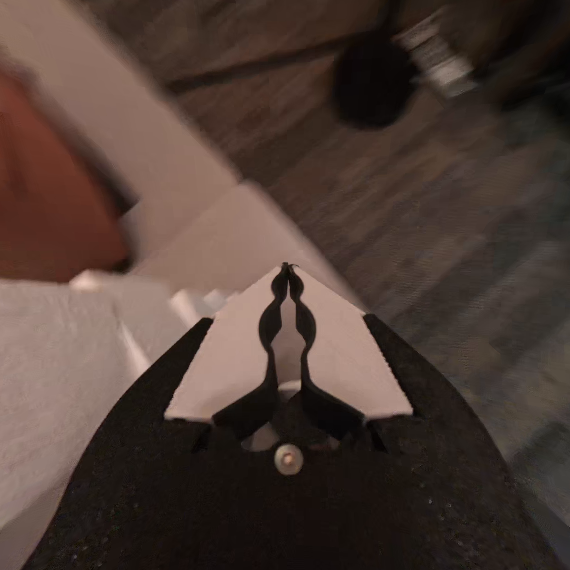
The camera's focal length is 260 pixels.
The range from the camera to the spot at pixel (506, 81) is 1.16 metres.
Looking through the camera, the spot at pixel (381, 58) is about 1.04 metres away.
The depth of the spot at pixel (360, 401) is 0.07 metres.
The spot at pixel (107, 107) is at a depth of 0.43 metres.
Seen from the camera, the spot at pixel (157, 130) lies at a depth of 0.42 metres.
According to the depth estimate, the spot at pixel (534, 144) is 1.12 metres from the camera.
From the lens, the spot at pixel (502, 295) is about 1.07 metres away.
